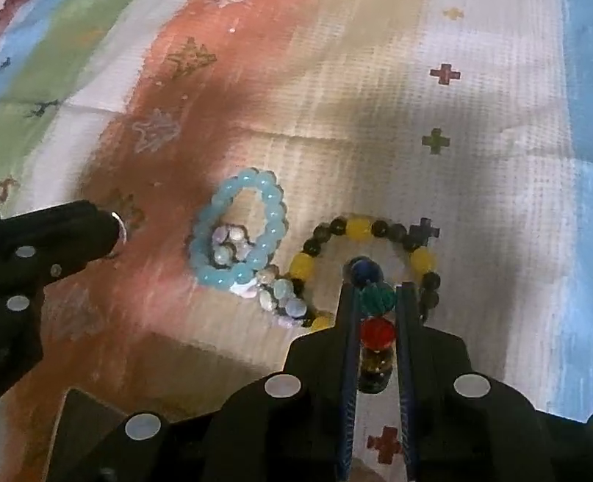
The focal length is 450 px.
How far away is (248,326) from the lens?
0.239 m

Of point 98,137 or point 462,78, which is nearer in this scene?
point 462,78

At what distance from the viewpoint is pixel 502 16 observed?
279mm

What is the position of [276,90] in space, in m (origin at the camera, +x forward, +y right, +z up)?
(0.295, -0.015, 0.101)

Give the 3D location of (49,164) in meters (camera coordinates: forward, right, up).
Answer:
(0.312, -0.195, 0.052)

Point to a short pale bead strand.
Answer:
(280,293)

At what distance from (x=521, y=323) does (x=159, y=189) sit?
22.7cm

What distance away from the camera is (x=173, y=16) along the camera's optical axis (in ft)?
1.136

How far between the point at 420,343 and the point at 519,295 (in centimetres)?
14.6

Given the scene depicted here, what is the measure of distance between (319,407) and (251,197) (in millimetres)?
199

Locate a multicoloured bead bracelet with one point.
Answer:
(375, 326)

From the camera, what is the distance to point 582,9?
268mm

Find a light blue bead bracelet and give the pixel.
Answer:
(243,238)

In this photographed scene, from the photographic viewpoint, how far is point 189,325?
24.5cm

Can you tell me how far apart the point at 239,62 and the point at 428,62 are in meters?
0.136

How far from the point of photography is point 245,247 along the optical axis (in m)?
0.256

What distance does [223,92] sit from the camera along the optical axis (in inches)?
11.93

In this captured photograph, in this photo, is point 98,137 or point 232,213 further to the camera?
point 98,137

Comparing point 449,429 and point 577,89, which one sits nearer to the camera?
point 449,429

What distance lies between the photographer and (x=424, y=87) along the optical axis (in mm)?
270
